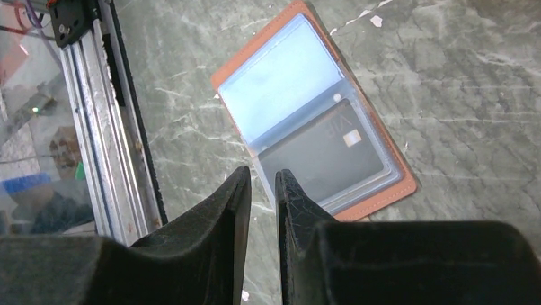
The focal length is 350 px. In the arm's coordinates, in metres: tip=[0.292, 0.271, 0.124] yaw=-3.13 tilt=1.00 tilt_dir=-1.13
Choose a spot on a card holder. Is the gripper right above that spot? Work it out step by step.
Card holder: pixel (304, 120)
Going straight down, the gripper lands at: (355, 155)
Offset right in the image: about -0.040 m
Offset up in the image: about 0.023 m
Image right, in the arm's axes = (cos(yaw), sin(yaw)) = (cos(-3.13), sin(-3.13)) = (-1.000, -0.012)
Image up, in the arm's axes = (-sin(yaw), cos(yaw)) = (0.012, -1.000)
Move = offset right * image right + offset up * image up = -0.040 * (-1.000, -0.012) + 0.023 * (0.012, -1.000) = (0.040, -0.023) m
New position = tip + move = (0.292, 0.271) + (0.040, -0.023) = (0.332, 0.248) m
Distance to move = sqrt(0.040^2 + (-0.023)^2) = 0.046 m
Lined up (within 0.02 m)? 0.046 >= 0.02, so no
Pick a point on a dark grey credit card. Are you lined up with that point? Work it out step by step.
Dark grey credit card: pixel (330, 154)
Going straight down, the gripper lands at: (355, 155)
Offset right in the image: about -0.018 m
Offset up in the image: about 0.000 m
Image right, in the arm's axes = (cos(yaw), sin(yaw)) = (cos(-3.13), sin(-3.13)) = (-1.000, -0.012)
Image up, in the arm's axes = (-sin(yaw), cos(yaw)) = (0.012, -1.000)
Move = offset right * image right + offset up * image up = -0.018 * (-1.000, -0.012) + 0.000 * (0.012, -1.000) = (0.018, 0.000) m
New position = tip + move = (0.292, 0.271) + (0.018, 0.000) = (0.310, 0.271) m
Distance to move = sqrt(0.018^2 + 0.000^2) = 0.018 m
Lined up (within 0.02 m)? 0.018 < 0.02, so yes
